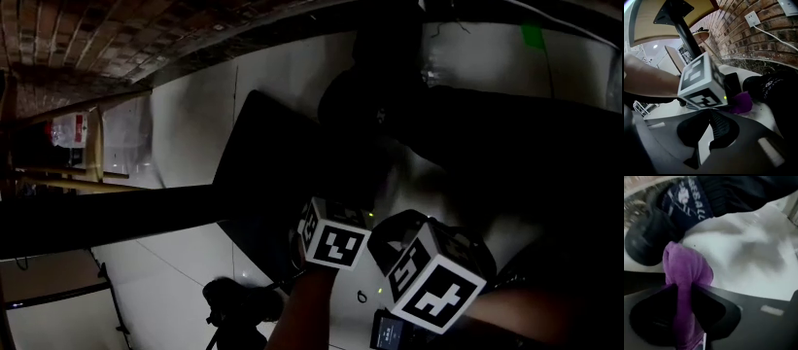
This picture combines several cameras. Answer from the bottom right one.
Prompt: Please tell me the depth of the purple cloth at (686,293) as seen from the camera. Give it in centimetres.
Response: The purple cloth at (686,293) sits about 10.2cm away.

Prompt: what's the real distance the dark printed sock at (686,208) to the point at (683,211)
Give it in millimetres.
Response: approx 7mm

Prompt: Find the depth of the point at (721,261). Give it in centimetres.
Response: About 20.3cm from the camera.

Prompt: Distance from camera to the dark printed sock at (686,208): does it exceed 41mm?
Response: yes

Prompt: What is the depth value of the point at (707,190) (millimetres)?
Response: 90mm.

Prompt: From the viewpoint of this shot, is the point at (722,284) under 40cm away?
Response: yes

